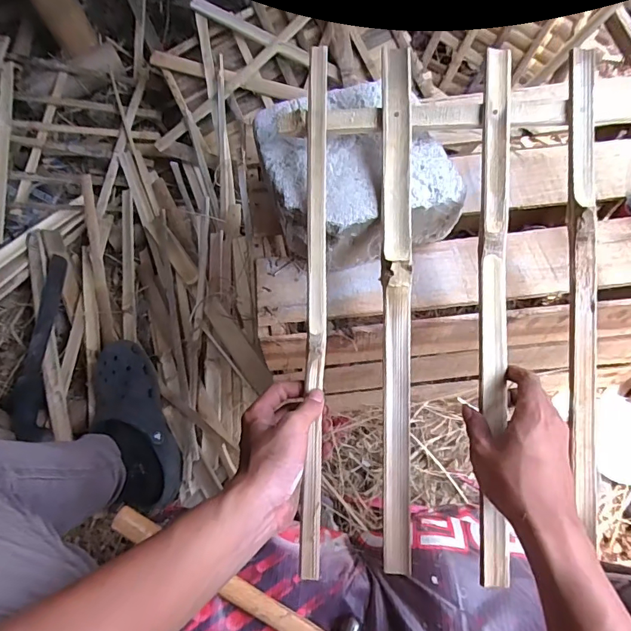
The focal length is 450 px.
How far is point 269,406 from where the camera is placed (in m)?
0.42

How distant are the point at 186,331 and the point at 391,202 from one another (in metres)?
0.54

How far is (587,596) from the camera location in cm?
29.1

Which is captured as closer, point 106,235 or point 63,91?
point 106,235

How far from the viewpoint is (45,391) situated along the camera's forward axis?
77.3 centimetres

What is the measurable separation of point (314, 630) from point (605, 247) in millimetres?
518

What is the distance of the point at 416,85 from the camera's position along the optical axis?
3.064 ft

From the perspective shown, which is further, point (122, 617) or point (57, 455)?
point (57, 455)

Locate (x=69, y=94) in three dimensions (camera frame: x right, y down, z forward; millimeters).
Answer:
(-628, -564, 1144)

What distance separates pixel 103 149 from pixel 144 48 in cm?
36.5

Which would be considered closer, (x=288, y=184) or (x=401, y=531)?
(x=401, y=531)

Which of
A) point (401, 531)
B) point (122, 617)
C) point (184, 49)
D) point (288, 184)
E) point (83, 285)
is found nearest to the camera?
point (122, 617)

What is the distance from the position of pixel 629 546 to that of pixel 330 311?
2.021 feet

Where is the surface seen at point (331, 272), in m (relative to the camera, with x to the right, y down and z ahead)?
(0.019, -0.051, 0.525)

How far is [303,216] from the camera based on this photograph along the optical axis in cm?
46.3

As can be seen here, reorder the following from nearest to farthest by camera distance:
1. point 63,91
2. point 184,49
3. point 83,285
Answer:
point 83,285 < point 184,49 < point 63,91

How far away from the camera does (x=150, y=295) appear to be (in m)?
0.92

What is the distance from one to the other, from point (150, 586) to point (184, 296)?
0.65 metres

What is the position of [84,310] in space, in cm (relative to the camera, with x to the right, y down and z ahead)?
(-44.5, -1.0, 86.5)

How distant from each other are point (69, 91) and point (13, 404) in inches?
32.14

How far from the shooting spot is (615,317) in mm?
528

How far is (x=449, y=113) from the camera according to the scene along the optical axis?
46.5cm

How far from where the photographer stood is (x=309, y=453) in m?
0.42
